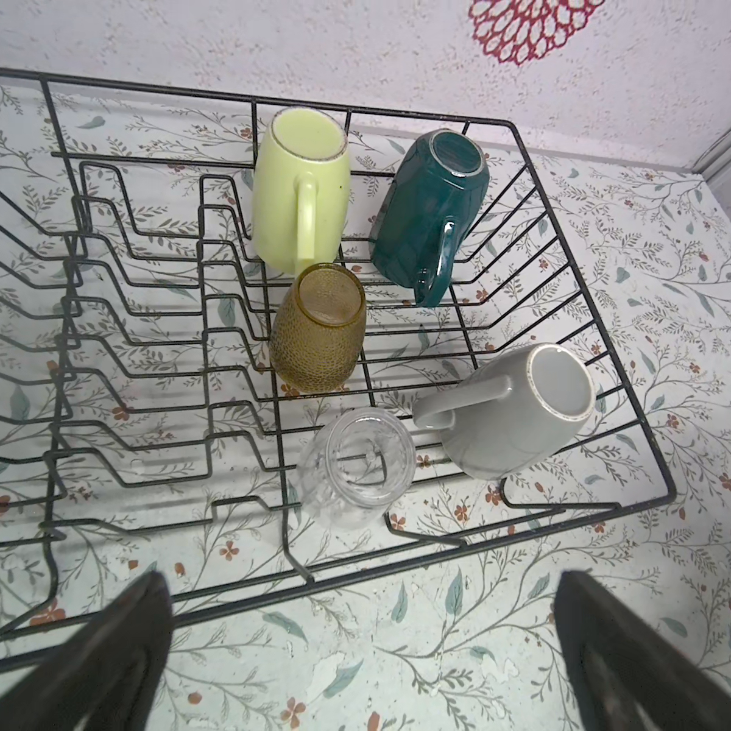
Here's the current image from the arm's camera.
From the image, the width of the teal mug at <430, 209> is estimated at 7.6 centimeters.
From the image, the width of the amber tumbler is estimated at 6.3 centimeters.
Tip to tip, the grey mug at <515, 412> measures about 12.2 centimeters.
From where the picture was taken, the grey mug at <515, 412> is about 26.9 centimeters away.
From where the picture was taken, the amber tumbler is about 26.9 centimeters away.
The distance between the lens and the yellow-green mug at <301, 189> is 29.5 centimeters.
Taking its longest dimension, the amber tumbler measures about 9.5 centimeters.
